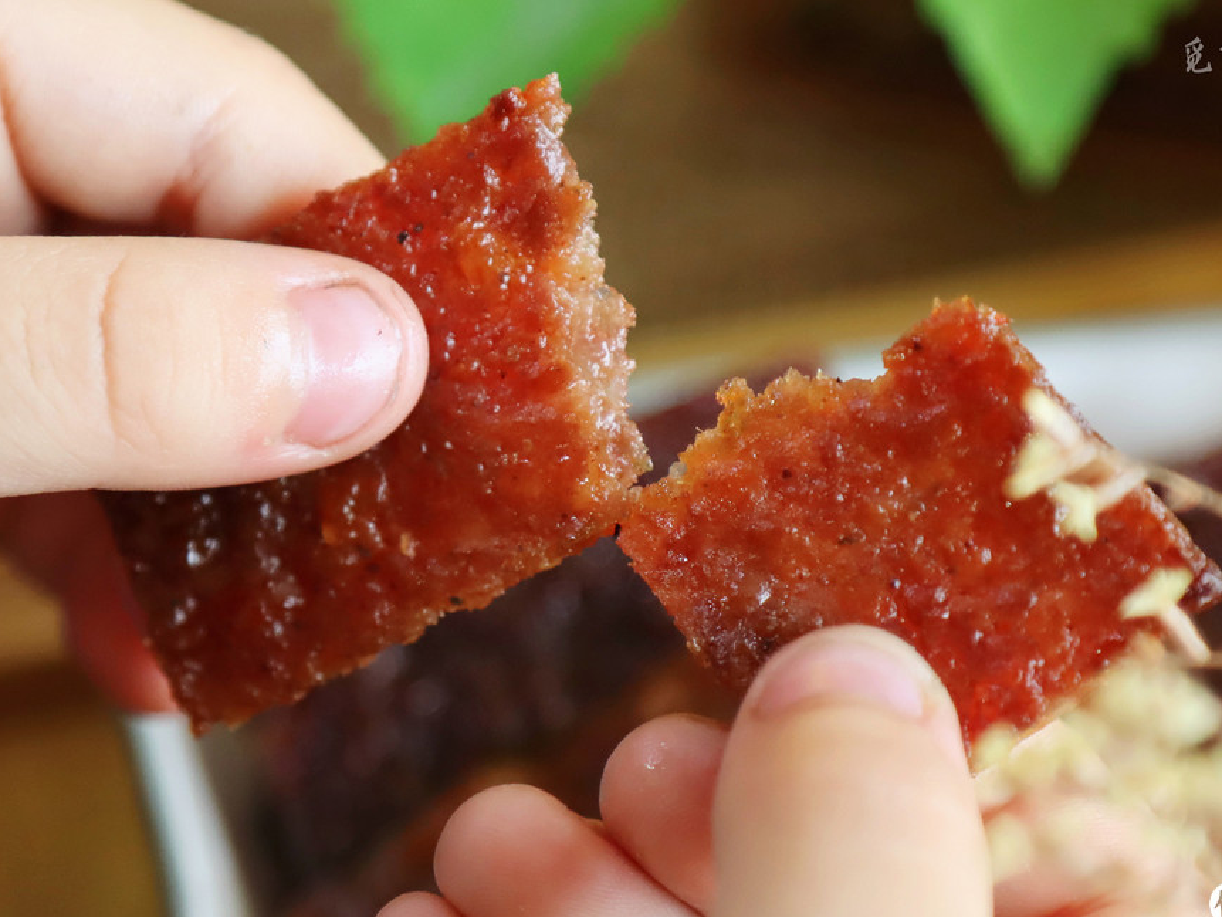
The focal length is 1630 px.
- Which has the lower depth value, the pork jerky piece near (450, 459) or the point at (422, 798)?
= pork jerky piece near (450, 459)
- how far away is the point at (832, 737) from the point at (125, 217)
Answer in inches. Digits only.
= 3
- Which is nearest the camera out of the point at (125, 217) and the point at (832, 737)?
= point at (832, 737)
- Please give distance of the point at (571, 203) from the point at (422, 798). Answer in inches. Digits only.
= 3
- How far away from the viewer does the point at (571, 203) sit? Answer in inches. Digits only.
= 4
